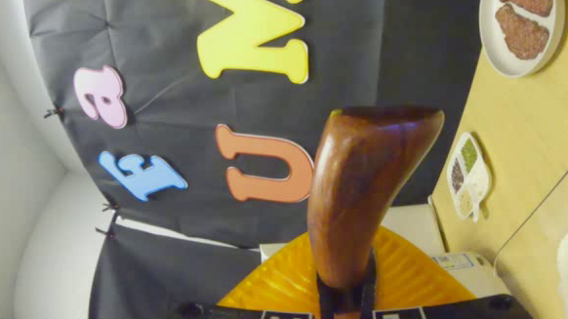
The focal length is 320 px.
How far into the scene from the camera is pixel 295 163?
0.865m

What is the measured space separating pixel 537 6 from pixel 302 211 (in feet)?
2.865

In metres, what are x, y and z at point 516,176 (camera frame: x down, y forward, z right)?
(0.050, 0.397, 0.358)

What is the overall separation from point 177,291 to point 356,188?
125.0cm

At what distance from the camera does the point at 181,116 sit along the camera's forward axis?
84.9 cm

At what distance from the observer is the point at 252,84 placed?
728 mm

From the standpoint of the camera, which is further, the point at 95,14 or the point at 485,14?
the point at 95,14

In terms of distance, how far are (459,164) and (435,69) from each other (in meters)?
0.245

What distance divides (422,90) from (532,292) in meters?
0.526

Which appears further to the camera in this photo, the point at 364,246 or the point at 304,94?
the point at 304,94

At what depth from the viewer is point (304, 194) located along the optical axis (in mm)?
937

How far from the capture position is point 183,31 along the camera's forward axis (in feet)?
2.200

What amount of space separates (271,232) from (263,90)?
23.32 inches

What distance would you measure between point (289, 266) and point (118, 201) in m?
1.393

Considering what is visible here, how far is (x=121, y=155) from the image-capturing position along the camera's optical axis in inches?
40.81

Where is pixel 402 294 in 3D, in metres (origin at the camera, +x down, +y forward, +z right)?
(0.048, 0.083, 0.033)

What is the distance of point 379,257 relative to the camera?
0.108 metres

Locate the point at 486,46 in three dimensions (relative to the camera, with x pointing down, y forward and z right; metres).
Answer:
(-0.201, 0.407, 0.333)

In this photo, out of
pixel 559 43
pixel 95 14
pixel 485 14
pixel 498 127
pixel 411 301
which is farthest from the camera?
pixel 95 14

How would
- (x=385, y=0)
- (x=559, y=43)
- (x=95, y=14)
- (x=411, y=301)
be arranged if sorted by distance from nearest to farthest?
(x=411, y=301) < (x=559, y=43) < (x=385, y=0) < (x=95, y=14)

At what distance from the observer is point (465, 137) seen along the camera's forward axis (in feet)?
1.905

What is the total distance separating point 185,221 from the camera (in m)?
1.194

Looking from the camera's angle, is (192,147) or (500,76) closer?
(500,76)
